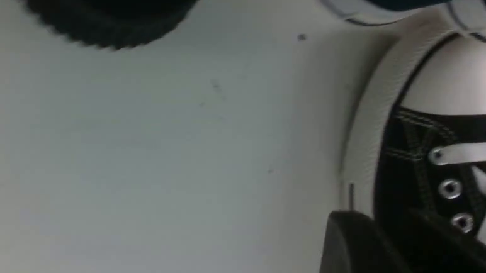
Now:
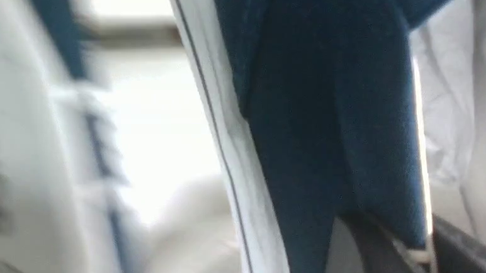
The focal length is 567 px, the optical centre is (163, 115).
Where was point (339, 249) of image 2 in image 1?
on the gripper
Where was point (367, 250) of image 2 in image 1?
on the gripper
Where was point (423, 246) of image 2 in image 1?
on the gripper
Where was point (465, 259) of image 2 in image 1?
on the gripper
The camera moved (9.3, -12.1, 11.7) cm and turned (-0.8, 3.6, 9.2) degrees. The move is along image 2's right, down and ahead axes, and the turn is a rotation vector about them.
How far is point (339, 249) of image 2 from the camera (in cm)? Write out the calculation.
Match in image 1: it moves with the camera, so can't triangulate
Depth by eye ≈ 10.9 cm
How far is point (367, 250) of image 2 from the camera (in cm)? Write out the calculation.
Match in image 1: it moves with the camera, so can't triangulate
Depth by eye ≈ 9.9 cm
